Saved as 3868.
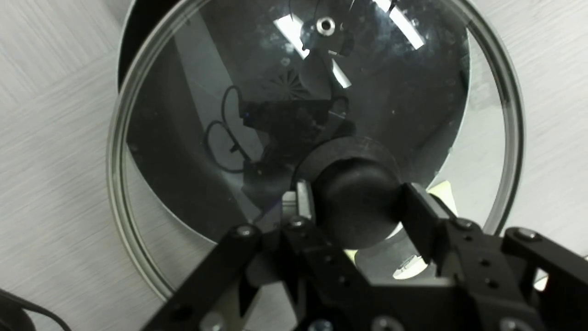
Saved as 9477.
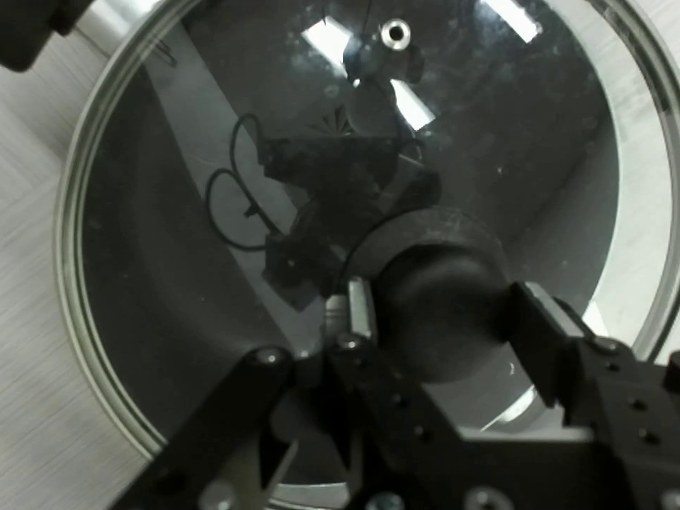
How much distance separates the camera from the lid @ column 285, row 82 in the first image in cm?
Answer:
19 cm
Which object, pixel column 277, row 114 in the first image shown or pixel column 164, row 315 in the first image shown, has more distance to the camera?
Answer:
pixel column 277, row 114 in the first image shown
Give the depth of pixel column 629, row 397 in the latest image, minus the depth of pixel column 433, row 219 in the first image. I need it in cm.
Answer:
-4 cm
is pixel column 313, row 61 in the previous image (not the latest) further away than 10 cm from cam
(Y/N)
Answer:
Y
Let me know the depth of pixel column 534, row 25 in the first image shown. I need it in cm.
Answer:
36 cm
